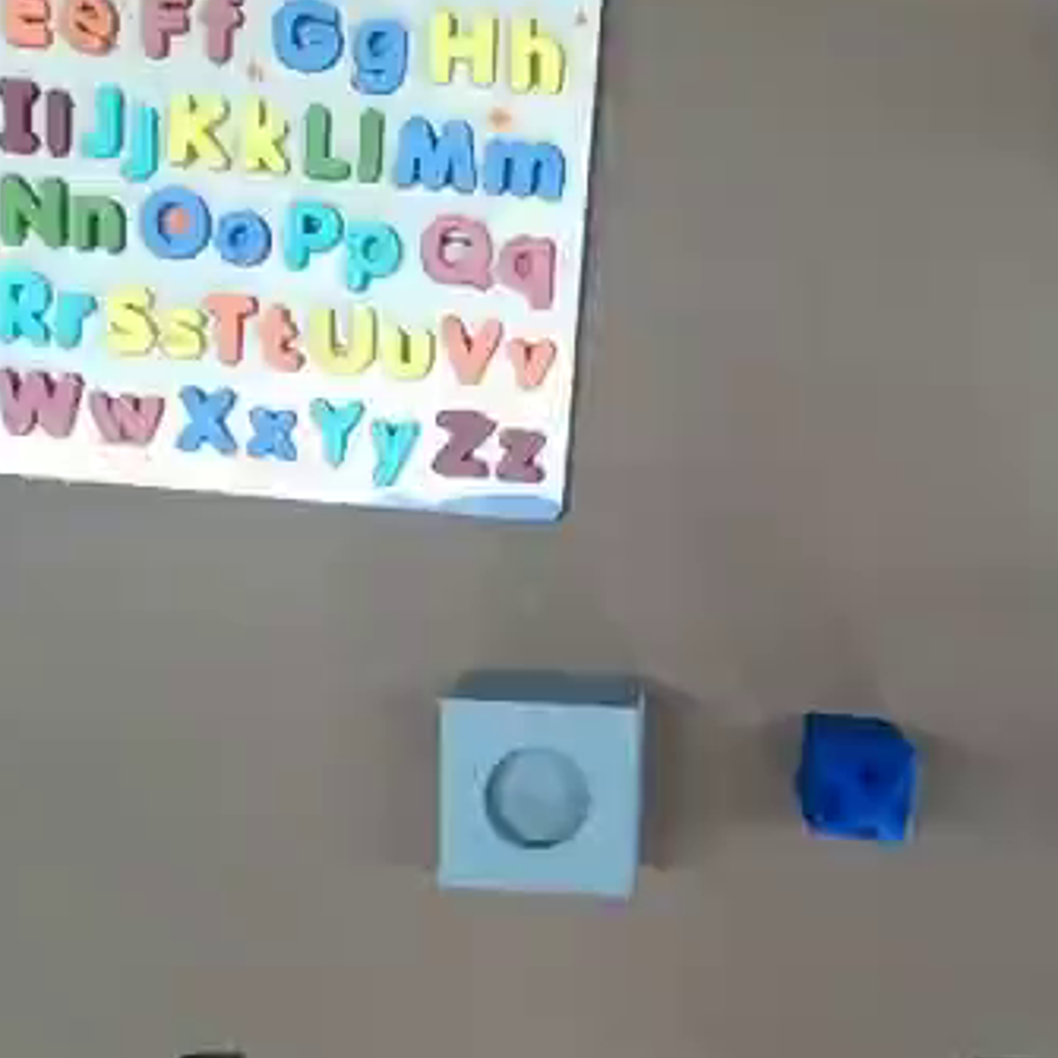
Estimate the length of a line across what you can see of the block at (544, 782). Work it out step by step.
True size ≈ 9.3 cm
Opposite edges: (440, 778), (642, 786)
Apparent size = √((642 − 440)² + (786 − 778)²) = 202 px
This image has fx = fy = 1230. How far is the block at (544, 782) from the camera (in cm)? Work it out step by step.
Depth = focal length × true size / apparent size = 1230 × 9.3 / 202 = 56.6 cm
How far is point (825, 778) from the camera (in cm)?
56.5
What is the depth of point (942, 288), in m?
0.60
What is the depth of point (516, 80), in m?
0.58
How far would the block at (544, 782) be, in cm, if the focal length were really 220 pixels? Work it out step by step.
Depth = focal length × true size / apparent size = 220 × 9.3 / 202 = 10.1 cm
